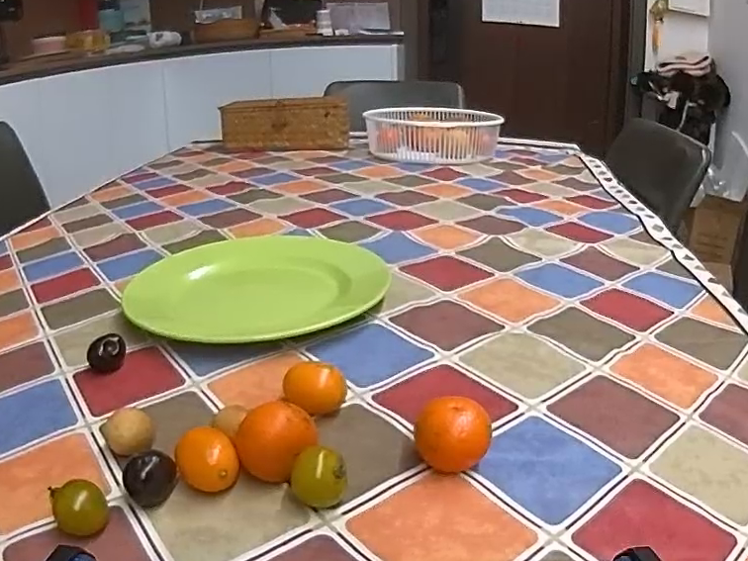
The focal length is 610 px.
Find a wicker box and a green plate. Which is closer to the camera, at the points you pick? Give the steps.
Wicker box: at (281, 122), depth: about 112.8 cm
Green plate: at (258, 287), depth: about 51.6 cm
Comparison: 51.6 < 112.8
Answer: green plate
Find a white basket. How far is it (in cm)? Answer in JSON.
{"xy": [413, 135], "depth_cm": 100.2}
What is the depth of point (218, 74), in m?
2.052
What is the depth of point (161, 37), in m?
2.084
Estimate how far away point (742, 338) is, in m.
0.431
